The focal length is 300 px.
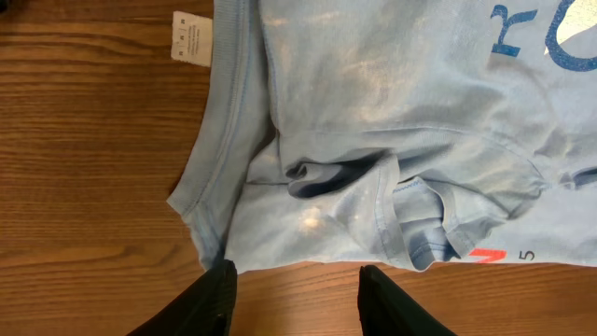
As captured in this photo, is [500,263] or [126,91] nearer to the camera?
[126,91]

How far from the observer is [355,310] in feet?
0.971

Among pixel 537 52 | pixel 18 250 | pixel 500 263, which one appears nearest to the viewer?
pixel 537 52

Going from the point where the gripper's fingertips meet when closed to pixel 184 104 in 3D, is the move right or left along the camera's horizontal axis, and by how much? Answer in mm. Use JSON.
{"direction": "left", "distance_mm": 73}

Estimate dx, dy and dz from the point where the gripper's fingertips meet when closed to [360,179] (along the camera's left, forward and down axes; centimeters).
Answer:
(-4.3, 11.4, -2.6)

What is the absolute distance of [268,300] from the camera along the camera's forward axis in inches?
11.07

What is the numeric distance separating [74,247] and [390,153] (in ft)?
0.837

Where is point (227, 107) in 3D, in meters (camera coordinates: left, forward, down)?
(0.047, 0.196, -0.039)

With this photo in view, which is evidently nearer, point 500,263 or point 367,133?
point 367,133

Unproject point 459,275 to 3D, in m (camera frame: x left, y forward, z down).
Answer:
(-0.150, 0.283, 0.100)

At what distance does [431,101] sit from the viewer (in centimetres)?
20.3

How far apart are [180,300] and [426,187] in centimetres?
19.8

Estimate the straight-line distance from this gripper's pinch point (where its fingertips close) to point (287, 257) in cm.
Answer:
14.9

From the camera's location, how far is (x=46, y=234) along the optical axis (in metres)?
0.231

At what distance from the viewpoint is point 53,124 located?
7.60 inches

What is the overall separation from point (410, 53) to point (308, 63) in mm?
64

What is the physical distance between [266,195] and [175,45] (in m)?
0.111

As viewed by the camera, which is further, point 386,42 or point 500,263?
point 500,263

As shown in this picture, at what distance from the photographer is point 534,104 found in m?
0.208

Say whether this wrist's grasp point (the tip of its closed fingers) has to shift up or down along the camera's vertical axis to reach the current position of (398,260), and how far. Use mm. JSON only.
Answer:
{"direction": "down", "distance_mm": 39}

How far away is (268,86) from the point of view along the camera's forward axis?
19.2 cm

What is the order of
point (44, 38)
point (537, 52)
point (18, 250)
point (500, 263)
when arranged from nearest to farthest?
point (44, 38), point (537, 52), point (18, 250), point (500, 263)

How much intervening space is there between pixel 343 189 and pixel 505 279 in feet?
0.675

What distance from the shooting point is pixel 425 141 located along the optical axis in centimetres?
21.1

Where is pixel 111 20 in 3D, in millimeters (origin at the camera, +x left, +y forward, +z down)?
(106, 169, -84)

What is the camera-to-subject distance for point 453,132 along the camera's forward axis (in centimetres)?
21.3

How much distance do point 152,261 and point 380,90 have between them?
22.3 centimetres
